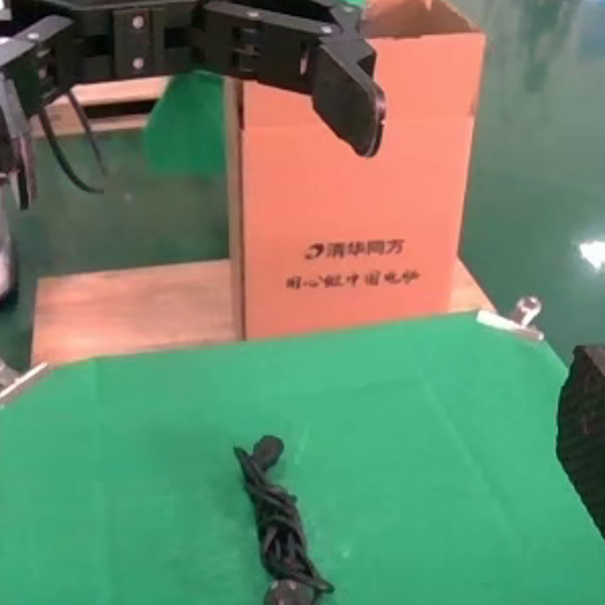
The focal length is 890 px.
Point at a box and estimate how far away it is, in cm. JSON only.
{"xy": [342, 217], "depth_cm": 145.6}
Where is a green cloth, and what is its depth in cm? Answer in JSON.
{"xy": [456, 546], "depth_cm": 71.3}
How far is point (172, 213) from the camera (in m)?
2.42
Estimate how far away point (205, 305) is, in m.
2.00
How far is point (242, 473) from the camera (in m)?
0.79
